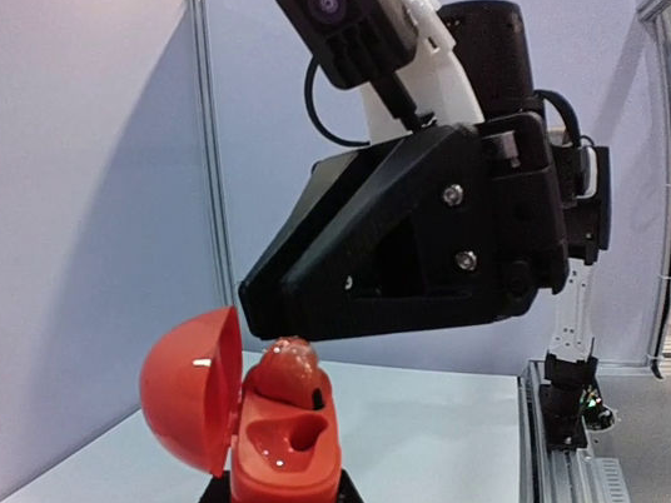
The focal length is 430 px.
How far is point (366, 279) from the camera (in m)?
0.147
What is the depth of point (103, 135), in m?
0.726
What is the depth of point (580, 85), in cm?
62.3
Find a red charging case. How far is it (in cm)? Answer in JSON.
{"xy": [202, 412], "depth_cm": 7.7}
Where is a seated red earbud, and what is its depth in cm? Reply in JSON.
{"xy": [288, 377], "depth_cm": 8.7}
